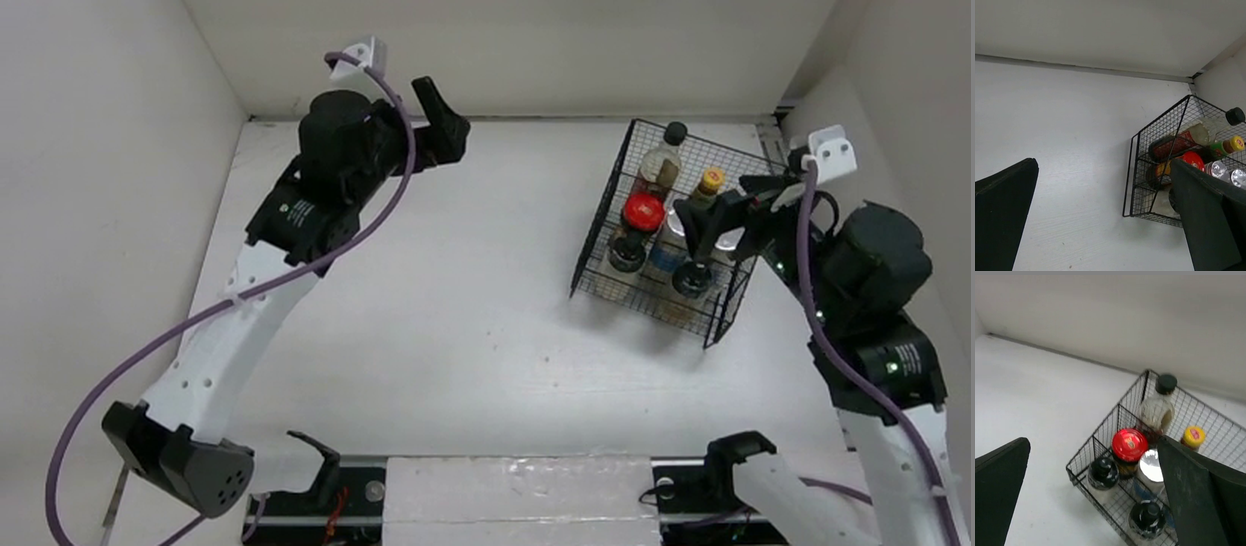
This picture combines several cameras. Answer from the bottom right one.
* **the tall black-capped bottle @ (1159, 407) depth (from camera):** 39.2 cm.
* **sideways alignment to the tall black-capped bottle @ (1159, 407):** Right by 10.9 cm.
